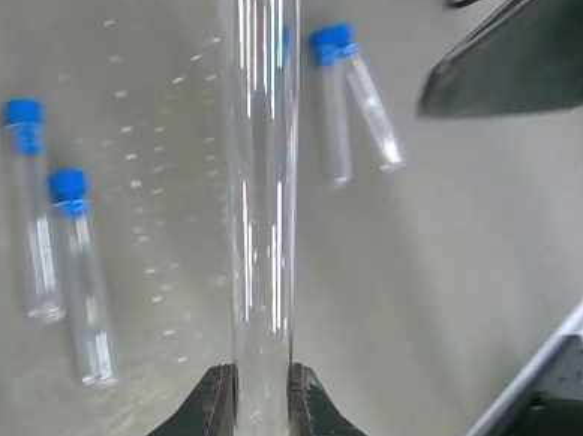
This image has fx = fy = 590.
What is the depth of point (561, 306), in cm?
47.3
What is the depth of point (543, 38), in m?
0.16
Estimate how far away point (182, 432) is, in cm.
10.0
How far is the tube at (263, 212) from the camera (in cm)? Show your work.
True size ≈ 1.4 cm
Edges: (228, 212), (295, 212)
Apparent size = 295 − 228 = 67 px
Distance from the camera = focal length × true size / apparent size = 590 × 1.4 / 67 = 12.3 cm
